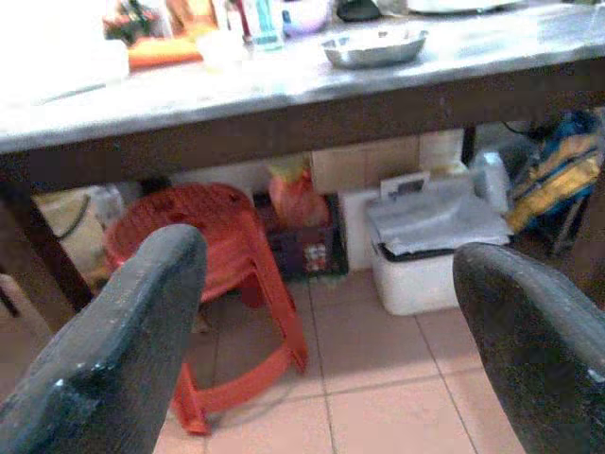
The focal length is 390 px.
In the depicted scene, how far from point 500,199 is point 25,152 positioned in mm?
1072

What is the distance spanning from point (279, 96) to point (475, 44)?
31.0 centimetres

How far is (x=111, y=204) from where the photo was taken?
39.94 inches

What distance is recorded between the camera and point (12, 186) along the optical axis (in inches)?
20.76

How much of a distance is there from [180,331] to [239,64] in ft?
2.225

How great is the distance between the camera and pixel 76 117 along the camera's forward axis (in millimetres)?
512

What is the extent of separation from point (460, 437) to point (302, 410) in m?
0.350

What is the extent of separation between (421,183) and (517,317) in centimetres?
102.9

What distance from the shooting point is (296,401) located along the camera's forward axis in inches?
36.16

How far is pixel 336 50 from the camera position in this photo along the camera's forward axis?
514mm

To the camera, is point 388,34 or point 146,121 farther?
point 388,34

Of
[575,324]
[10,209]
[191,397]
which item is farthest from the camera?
[191,397]

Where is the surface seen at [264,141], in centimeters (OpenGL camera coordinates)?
(-5.4, 11.1, -50.2)

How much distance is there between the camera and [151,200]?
84.8 cm

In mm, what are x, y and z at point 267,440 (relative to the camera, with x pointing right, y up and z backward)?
(-83, -481, -855)

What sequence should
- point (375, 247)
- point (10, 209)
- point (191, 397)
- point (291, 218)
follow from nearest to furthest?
point (10, 209)
point (191, 397)
point (375, 247)
point (291, 218)

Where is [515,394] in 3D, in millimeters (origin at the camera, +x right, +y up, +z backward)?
(42, -34, -76)

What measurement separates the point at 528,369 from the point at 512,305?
1.2cm

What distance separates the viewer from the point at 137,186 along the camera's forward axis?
106.5 centimetres

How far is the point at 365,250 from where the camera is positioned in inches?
47.64

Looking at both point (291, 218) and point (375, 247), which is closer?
point (375, 247)

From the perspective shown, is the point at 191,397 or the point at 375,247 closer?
the point at 191,397

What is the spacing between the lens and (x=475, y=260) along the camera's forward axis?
91 millimetres
